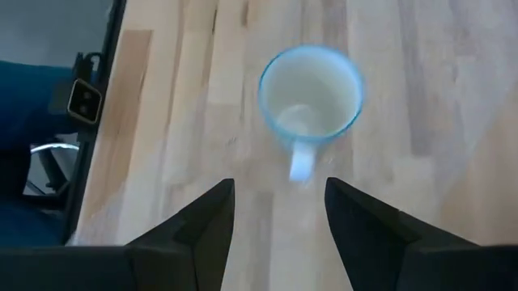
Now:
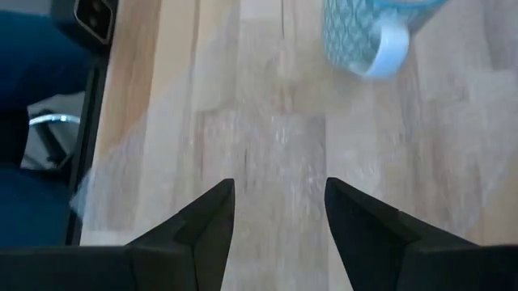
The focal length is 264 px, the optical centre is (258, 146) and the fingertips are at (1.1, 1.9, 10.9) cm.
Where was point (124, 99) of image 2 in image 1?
[107, 170]
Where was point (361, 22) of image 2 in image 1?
[285, 138]
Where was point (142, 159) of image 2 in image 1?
[117, 227]
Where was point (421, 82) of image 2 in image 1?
[354, 166]
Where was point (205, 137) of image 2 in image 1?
[171, 209]
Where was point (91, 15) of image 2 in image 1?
[81, 104]
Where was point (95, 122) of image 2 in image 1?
[82, 188]
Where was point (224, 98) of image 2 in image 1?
[190, 174]
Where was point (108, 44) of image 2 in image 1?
[96, 122]
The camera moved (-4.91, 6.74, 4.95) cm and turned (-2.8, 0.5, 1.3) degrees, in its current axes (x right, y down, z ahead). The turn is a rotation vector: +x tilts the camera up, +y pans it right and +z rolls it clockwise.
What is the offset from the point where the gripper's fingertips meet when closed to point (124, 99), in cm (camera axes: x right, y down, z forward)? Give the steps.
Match in image 1: (107, 170)
Lens distortion: small
Corrected for the turn = (107, 170) rotated by (2.8, -0.5, -1.3) degrees = (105, 161)
Parallax in y = 161 - 99 = 62 px
Pixels from centre = 161 - 146 = 15 px
Depth = (focal length * move down - pixels from centre * move ahead) / parallax = (264 * 6.74 - 15 * 4.95) / 62 = (1779.36 - 74.25) / 62 = 1705.11 / 62 = 27.5 cm
Right of the camera ~ -14.1 cm
Down from the camera ~ -4.9 cm
From the fingertips = (right, down, depth) - fingertips = (-14.1, -4.9, 27.5) - (1.1, 1.9, 10.9) = (-15.2, -6.8, 16.6) cm
Would the fingertips close on that exact spot? no
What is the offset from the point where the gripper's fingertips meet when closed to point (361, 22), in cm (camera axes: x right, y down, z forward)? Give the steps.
Match in image 1: (285, 138)
Lens distortion: small
Corrected for the turn = (285, 138) rotated by (2.8, -0.5, -1.3) degrees = (282, 124)
Parallax in y = 124 - 22 = 102 px
Pixels from centre = 124 - 146 = -22 px
Depth = (focal length * move down - pixels from centre * move ahead) / parallax = (264 * 6.74 - (-22) * 4.95) / 102 = (1779.36 - (-108.9)) / 102 = 1888.26 / 102 = 18.5 cm
Right of the camera = (x - centre x) * depth / focal length = (361 - 258) * 18.5 / 264 = 7.2 cm
Down from the camera = (y - centre y) * depth / focal length = (22 - 146) * 18.5 / 264 = -8.7 cm
From the fingertips = (right, down, depth) - fingertips = (7.2, -8.7, 18.5) - (1.1, 1.9, 10.9) = (6.1, -10.6, 7.6) cm
Would the fingertips close on that exact spot? no
